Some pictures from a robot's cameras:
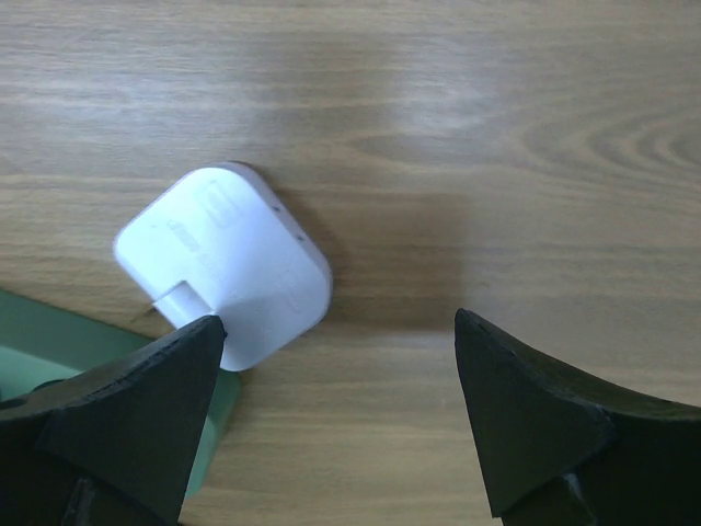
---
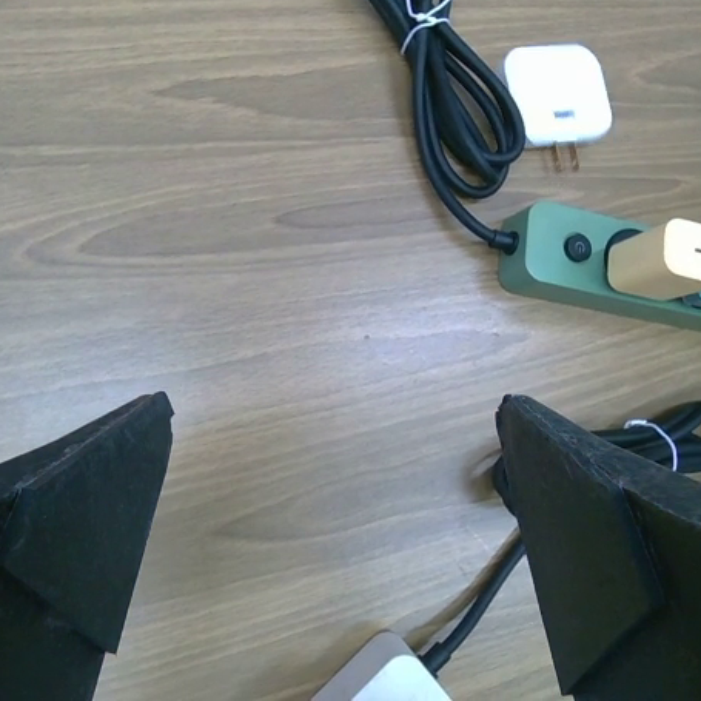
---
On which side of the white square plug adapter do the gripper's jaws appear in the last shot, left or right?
left
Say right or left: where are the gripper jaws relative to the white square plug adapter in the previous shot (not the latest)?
right
